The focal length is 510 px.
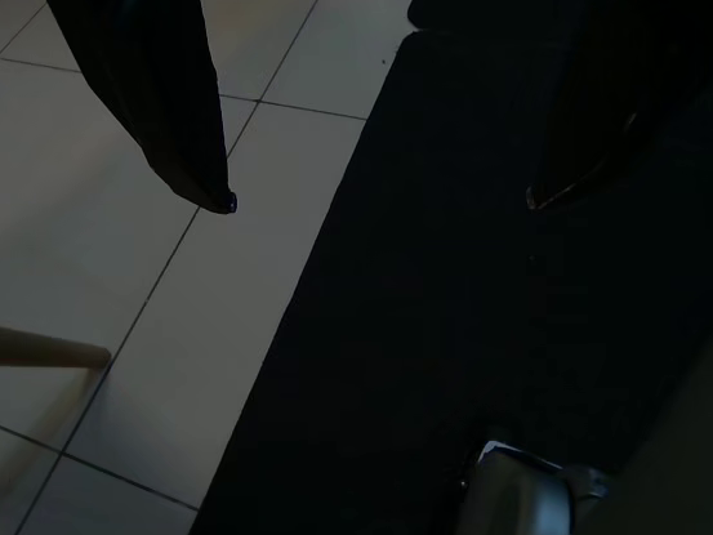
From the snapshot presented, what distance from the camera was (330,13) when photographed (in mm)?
823

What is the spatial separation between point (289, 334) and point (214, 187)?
477mm

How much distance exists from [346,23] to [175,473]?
0.69 metres

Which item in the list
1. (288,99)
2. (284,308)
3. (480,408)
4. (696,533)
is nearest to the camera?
(696,533)

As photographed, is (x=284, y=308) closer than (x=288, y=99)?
Yes

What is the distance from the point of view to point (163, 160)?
3.50 inches

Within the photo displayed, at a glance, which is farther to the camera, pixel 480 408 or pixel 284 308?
pixel 284 308

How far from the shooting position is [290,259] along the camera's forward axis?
2.026 ft

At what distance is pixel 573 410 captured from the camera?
495 mm

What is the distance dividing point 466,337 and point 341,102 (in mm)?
392

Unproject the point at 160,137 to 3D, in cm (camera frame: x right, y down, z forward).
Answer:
(-3.2, -2.2, 8.3)

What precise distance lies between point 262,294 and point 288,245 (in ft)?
0.23

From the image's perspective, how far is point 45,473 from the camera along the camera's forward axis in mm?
526

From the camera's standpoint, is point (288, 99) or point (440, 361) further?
point (288, 99)

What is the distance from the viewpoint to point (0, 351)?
0.41 m

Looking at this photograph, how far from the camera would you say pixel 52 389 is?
570 mm

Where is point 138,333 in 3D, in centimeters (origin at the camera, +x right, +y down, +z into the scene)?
(-25.8, 7.8, 59.4)

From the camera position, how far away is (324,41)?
796mm

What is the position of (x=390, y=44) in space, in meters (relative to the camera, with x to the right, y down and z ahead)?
(0.052, -0.344, 0.779)

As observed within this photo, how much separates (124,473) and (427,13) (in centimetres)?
76.1

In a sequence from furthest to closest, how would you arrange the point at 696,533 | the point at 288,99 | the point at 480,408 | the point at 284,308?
the point at 288,99, the point at 284,308, the point at 480,408, the point at 696,533

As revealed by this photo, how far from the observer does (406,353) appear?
542mm

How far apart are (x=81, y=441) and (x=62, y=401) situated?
56 mm
